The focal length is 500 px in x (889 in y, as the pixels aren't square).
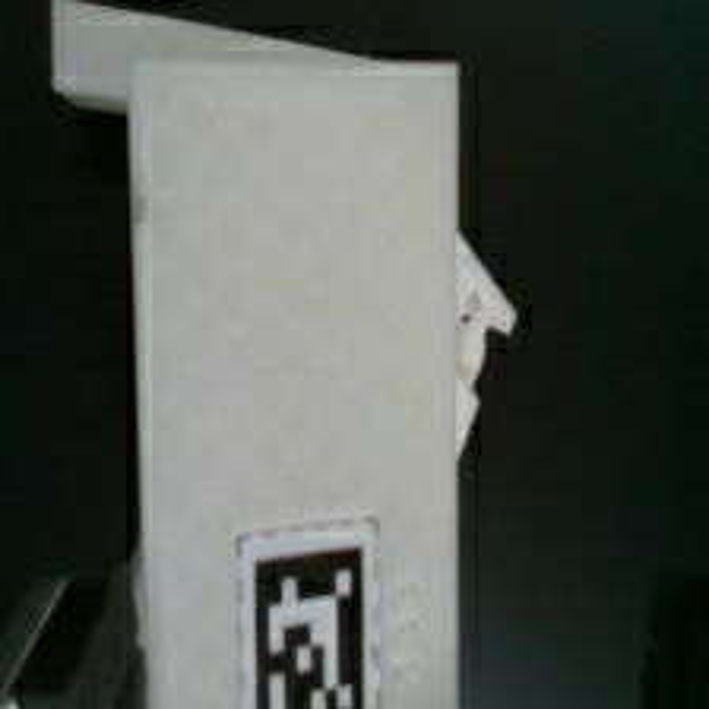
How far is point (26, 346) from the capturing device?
9.10 inches

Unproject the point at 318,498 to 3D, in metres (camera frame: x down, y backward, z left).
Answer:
(0.015, -0.091, 0.008)

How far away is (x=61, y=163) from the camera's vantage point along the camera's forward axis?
22.8 centimetres

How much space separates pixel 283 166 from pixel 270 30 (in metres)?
0.17

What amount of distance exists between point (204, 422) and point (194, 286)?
1.3cm

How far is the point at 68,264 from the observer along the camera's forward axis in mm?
232

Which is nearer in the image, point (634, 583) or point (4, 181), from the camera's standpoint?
point (4, 181)

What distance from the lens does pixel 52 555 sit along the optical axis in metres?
0.24

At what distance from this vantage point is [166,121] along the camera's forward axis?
0.08 meters

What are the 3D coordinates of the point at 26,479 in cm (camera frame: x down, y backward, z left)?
(3.5, -23.6, 15.7)

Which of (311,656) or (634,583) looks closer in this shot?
(311,656)

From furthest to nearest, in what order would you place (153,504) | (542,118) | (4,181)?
(542,118), (4,181), (153,504)

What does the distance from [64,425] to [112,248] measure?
0.05m

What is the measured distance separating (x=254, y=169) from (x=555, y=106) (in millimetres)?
233

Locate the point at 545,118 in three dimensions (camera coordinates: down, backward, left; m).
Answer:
(-0.070, -0.273, -0.101)

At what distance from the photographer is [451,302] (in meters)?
0.09

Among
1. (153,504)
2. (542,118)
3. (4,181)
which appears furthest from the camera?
(542,118)

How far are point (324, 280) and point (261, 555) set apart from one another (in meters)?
0.03

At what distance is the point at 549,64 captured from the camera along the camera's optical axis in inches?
10.65

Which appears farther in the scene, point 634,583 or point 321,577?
point 634,583

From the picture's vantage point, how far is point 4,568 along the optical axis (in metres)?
0.24

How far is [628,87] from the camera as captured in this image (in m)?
0.28

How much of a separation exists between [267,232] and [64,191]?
18.8 centimetres
